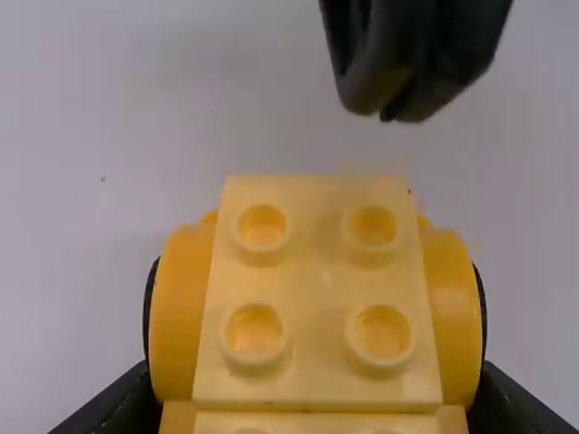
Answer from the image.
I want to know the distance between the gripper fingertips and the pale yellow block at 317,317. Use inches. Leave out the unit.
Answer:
1.3
